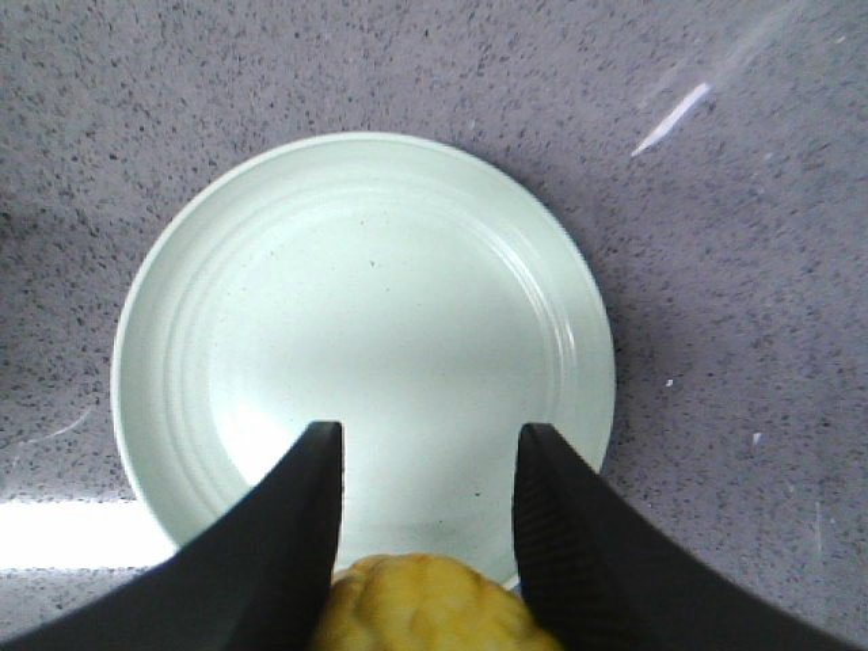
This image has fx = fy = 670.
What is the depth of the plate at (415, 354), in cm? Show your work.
True size ≈ 19.7 cm
Edges: (120, 326), (613, 374)
Size in the image = √((613 − 120)² + (374 − 326)²) = 495 px
Distance from the camera = focal length × true size / size in the image = 670 × 19.7 / 495 = 26.7 cm
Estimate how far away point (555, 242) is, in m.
0.286
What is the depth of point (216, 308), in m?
0.282
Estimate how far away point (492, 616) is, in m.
0.087
